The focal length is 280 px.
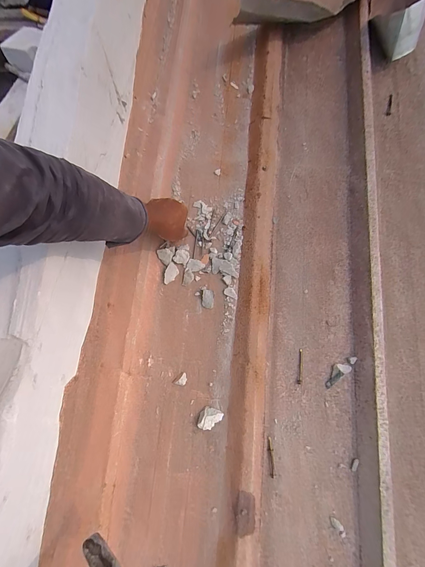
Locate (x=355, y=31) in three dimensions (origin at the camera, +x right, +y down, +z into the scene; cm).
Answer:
(39.6, -70.0, 79.2)

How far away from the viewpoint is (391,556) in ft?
1.58

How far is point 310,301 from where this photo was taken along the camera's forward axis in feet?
2.11

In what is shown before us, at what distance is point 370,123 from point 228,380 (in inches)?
28.28

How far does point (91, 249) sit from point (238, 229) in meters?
0.34

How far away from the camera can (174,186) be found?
728 mm

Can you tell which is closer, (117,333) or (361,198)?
(117,333)

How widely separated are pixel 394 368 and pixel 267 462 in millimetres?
332

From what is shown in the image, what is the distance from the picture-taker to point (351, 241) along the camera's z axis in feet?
2.19

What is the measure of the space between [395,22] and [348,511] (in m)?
1.11

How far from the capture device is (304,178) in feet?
2.39

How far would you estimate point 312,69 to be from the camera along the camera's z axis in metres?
0.80

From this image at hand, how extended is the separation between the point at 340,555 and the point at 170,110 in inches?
42.21

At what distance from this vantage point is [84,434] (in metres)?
0.51

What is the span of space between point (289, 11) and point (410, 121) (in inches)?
16.62

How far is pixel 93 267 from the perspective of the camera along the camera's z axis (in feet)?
1.77

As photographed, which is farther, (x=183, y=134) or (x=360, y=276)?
(x=183, y=134)

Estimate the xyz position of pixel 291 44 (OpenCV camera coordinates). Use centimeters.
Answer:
(22.5, -68.5, 81.6)

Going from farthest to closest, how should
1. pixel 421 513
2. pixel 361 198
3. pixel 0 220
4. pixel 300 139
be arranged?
pixel 300 139 > pixel 361 198 > pixel 421 513 > pixel 0 220

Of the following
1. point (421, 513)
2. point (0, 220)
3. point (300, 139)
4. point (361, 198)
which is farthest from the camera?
point (300, 139)

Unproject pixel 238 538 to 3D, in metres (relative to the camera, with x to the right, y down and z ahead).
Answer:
(0.047, 0.469, 0.511)

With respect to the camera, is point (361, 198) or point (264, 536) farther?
point (361, 198)

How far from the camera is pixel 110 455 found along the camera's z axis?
527 millimetres
